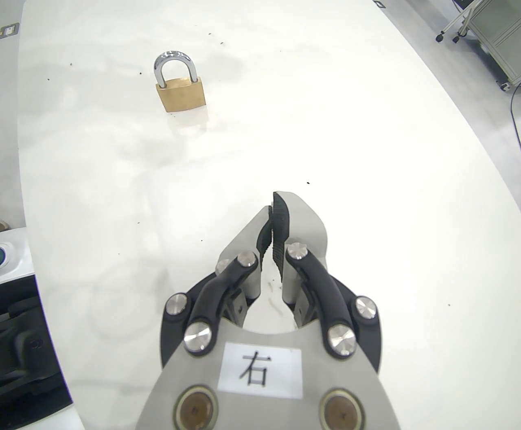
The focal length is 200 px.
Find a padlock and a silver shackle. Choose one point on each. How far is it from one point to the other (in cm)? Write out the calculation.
Padlock: at (181, 93), depth ≈ 19.7 cm
Silver shackle: at (169, 55), depth ≈ 16.4 cm
Gap in the image plane ≈ 1.6 cm
Depth gap = 19.7 − 16.4 = 3.3 cm
Distance = √(gap in the image plane² + depth gap²) = √(1.6² + 3.3²) = 3.7 cm
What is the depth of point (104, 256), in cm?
16.4
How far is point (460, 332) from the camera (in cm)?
19.5
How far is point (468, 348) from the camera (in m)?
0.191
